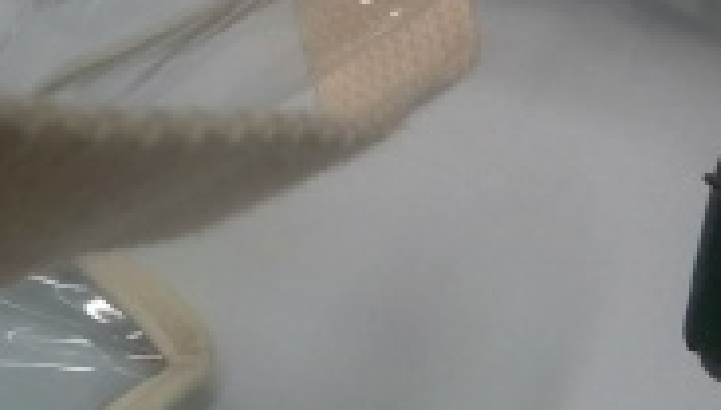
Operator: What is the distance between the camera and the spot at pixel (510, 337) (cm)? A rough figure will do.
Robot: 22
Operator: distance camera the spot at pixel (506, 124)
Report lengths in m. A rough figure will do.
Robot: 0.29
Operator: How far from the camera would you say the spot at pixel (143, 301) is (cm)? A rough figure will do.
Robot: 18
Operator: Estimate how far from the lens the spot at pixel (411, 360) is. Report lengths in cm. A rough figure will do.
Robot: 21
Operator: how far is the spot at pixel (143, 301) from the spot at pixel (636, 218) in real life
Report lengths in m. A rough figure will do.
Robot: 0.16
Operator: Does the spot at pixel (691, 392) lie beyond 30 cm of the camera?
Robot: No
